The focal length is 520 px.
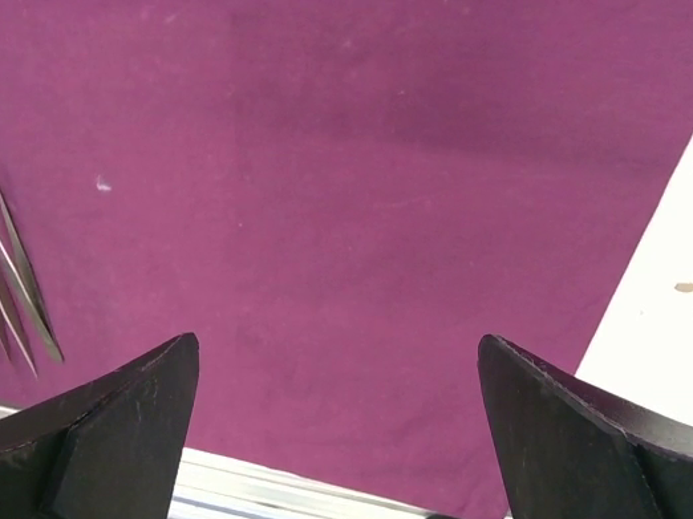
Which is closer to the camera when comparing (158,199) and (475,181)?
(475,181)

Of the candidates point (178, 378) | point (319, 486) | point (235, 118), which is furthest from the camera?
point (319, 486)

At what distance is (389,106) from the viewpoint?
217 millimetres

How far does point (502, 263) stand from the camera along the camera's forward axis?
0.243m

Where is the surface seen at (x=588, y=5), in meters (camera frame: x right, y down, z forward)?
(0.085, -0.089, 0.186)

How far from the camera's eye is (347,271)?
26.1 centimetres

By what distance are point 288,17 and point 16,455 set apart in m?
0.187

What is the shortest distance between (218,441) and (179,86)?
0.232m

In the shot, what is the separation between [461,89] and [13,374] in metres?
0.345

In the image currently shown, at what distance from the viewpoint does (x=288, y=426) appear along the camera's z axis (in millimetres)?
327

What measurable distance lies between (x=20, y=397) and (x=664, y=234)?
0.412m

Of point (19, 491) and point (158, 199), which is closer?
point (19, 491)

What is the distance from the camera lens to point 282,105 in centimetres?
22.5

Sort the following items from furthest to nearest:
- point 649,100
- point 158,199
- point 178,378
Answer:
point 158,199 → point 649,100 → point 178,378

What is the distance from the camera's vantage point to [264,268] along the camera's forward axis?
0.269 meters

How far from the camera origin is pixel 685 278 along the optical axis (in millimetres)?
232

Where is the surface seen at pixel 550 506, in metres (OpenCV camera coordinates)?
(0.038, 0.046, 0.095)

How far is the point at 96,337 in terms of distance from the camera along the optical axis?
0.319 meters

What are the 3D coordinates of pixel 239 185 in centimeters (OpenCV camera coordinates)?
(-5.1, -3.5, 24.8)

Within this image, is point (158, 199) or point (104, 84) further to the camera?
point (158, 199)

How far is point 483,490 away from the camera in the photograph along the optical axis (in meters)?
0.323

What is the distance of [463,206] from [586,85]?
6.6cm
